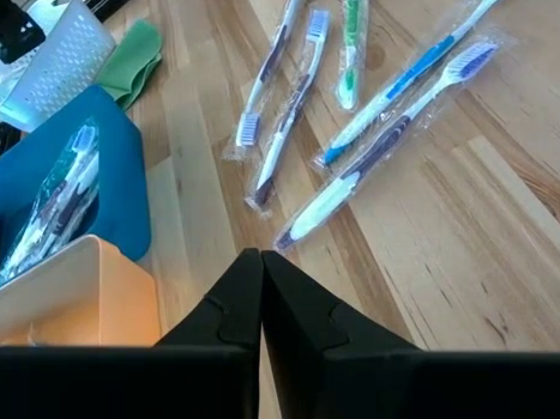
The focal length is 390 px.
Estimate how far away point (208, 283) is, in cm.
29.3
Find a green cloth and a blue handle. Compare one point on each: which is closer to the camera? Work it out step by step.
Green cloth: pixel (134, 59), depth ≈ 49.1 cm
Blue handle: pixel (441, 48), depth ≈ 26.4 cm
Depths: 26.4 < 49.1
Closer to the camera: blue handle
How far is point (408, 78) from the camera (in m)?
0.27
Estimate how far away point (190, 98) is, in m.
0.41
